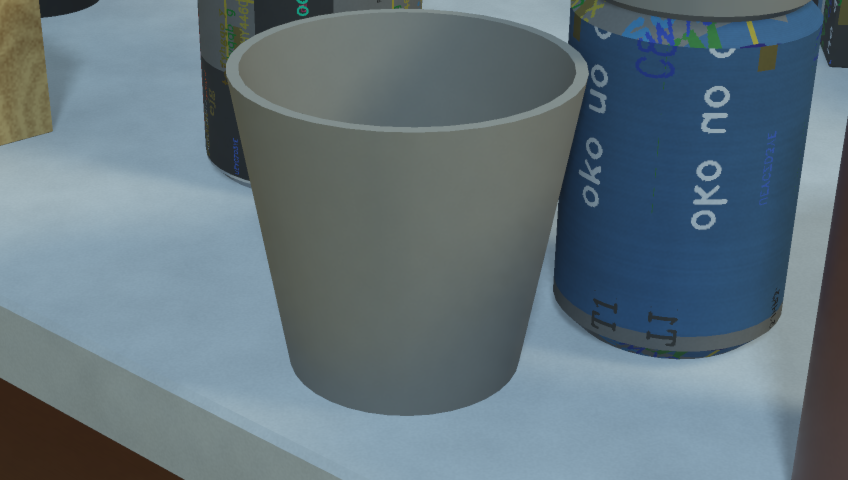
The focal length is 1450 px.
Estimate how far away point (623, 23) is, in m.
0.35
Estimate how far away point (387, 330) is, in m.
0.34
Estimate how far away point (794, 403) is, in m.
0.37
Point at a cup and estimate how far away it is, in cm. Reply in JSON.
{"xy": [405, 209], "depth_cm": 32.5}
